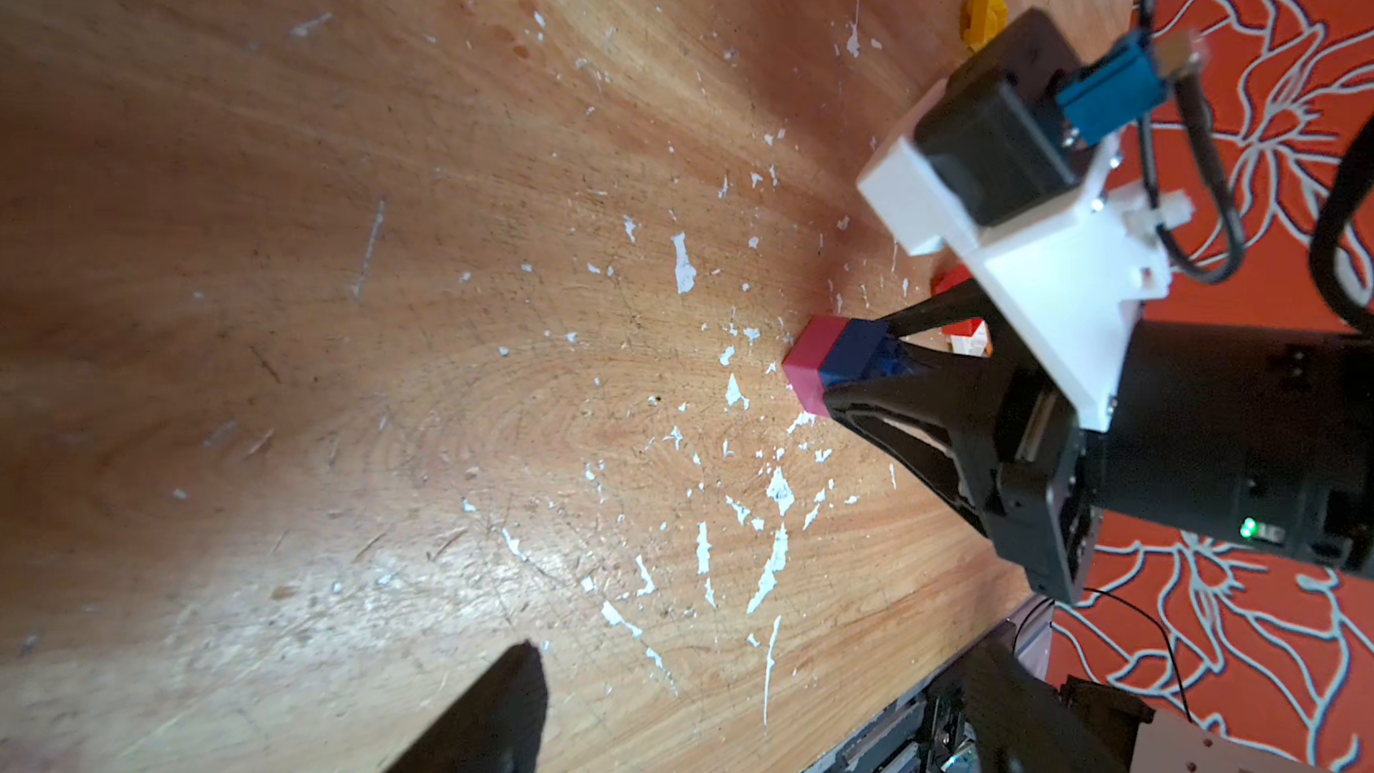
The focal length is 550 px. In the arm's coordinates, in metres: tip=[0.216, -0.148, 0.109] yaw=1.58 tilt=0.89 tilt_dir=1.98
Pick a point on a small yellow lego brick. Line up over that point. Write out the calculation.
Small yellow lego brick: pixel (986, 14)
Going straight down, the gripper lands at: (508, 514)
Error right in the image ≈ 0.292 m
Error up in the image ≈ 0.202 m
Image right, in the arm's axes = (cos(yaw), sin(yaw)) = (cos(1.58), sin(1.58)) = (-0.009, 1.000)
Image up, in the arm's axes = (-sin(yaw), cos(yaw)) = (-1.000, -0.009)
Move = error right * image right + error up * image up = 0.292 * (-0.009, 1.000) + 0.202 * (-1.000, -0.009) = (-0.205, 0.290) m
Goal = tip + move = (0.216, -0.148) + (-0.205, 0.290) = (0.011, 0.142) m
Length of the move = sqrt((-0.205)^2 + 0.290^2) = 0.355 m
Lined up before the move (within 0.02 m)? 0.355 >= 0.02, so no
